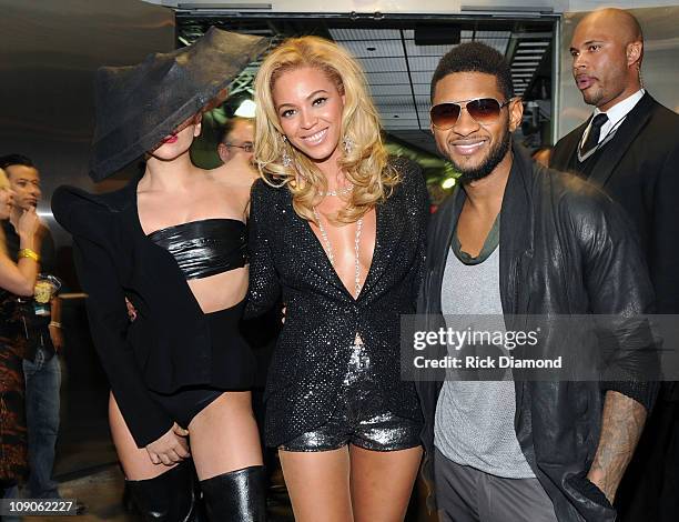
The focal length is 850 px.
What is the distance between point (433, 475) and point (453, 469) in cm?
18

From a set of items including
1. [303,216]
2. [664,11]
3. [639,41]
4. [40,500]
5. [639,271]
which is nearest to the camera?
[639,271]

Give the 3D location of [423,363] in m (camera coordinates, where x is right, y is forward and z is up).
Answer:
(0.24, 2.47, -0.30)

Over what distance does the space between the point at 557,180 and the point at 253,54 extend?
1118 mm

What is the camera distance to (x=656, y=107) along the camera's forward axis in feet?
11.3

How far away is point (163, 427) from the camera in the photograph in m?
2.81

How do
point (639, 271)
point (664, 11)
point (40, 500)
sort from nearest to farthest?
point (639, 271) → point (40, 500) → point (664, 11)

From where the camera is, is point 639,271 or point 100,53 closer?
point 639,271

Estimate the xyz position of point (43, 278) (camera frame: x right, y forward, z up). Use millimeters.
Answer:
(-1576, 4531, -92)

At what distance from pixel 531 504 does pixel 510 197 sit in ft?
2.56

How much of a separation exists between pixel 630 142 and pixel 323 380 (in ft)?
5.32

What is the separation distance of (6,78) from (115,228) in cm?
307

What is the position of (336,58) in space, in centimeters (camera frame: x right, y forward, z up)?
(-1, 277, 66)

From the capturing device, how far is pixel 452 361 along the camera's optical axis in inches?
91.7

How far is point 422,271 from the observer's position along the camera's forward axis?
2670 mm

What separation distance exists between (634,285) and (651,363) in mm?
216

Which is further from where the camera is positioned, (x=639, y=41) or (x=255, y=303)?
(x=639, y=41)

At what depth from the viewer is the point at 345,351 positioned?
258 cm

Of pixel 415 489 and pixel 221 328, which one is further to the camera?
pixel 415 489

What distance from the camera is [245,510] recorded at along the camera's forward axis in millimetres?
2680

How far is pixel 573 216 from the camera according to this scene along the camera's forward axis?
2068 millimetres

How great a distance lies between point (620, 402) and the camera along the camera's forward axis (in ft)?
6.80

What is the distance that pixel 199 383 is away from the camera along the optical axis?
2740 mm
